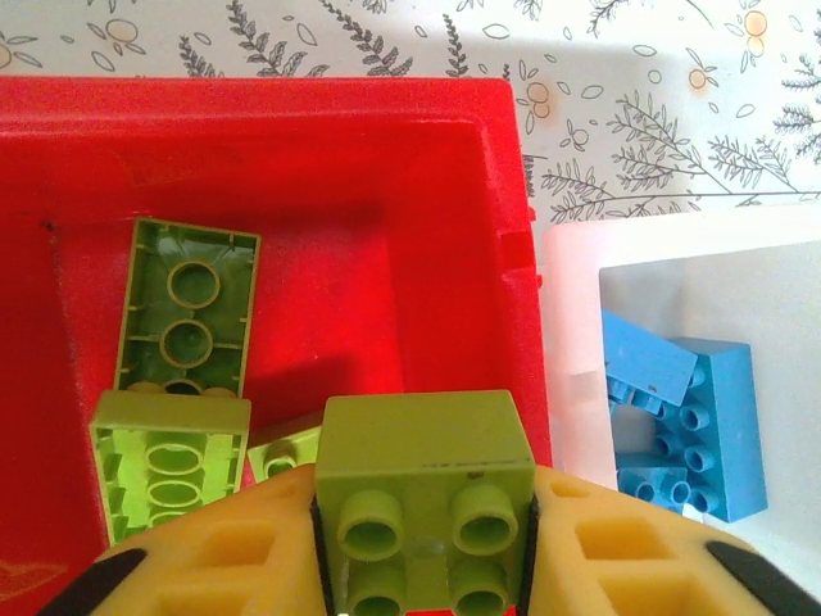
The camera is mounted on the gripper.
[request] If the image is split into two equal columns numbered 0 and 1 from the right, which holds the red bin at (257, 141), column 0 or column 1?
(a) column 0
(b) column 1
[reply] b
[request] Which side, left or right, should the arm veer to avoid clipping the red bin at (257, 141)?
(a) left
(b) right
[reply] b
